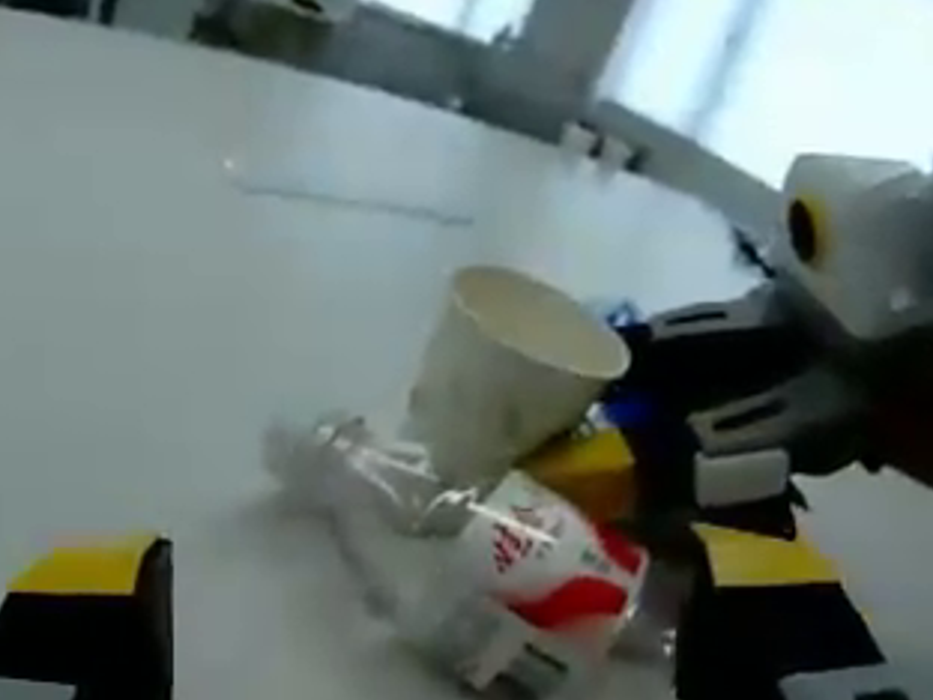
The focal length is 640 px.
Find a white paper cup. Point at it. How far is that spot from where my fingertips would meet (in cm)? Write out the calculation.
Where the fingertips would meet: pixel (390, 516), depth: about 12.4 cm
White paper cup: pixel (515, 360), depth: about 18.7 cm
Ahead = object depth - fingertip depth = 18.7 - 12.4 = 6.3 cm
Right of the fingertips: about 3.6 cm
Down from the fingertips: about -2.4 cm
Straight-line distance = sqrt(ahead^2 + right^2 + down^2) = sqrt(6.3^2 + 3.6^2 + (-2.4)^2) = 7.6 cm
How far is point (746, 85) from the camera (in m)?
2.355
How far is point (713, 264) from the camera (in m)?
0.952
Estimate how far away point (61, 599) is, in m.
0.075
